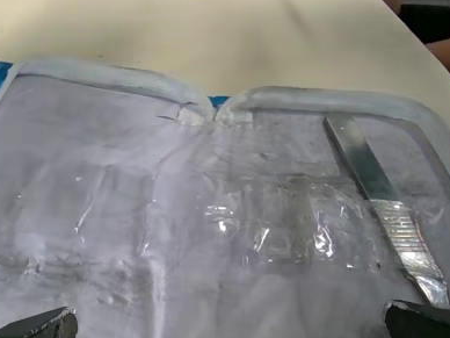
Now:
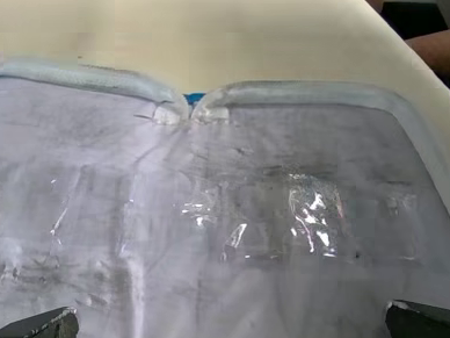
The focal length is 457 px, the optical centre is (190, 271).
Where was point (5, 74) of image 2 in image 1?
[33, 73]
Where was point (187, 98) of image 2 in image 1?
[211, 100]
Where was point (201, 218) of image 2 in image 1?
[223, 222]
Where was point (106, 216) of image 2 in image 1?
[129, 216]
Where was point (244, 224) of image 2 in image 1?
[266, 229]
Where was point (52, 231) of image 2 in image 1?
[76, 229]
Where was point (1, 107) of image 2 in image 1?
[28, 105]
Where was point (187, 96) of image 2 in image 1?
[211, 99]
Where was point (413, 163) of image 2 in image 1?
[438, 173]
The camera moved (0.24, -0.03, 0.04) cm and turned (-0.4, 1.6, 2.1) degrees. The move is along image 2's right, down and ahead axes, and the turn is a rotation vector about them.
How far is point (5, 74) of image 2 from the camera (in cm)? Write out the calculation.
Match in image 1: (33, 73)
Lens distortion: small
With the camera's turn undone = (33, 73) rotated by (0.4, -1.6, -2.1) degrees = (11, 73)
Disparity in x = 11 - 5 = 6 px, too small to triangulate
Depth by eye ≈ 19.5 cm
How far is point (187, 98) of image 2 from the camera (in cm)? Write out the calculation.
Match in image 1: (211, 100)
Lens distortion: small
With the camera's turn undone = (211, 100) rotated by (0.4, -1.6, -2.1) degrees = (192, 96)
Disparity in x = 192 - 187 = 5 px, too small to triangulate
Depth by eye ≈ 19.0 cm
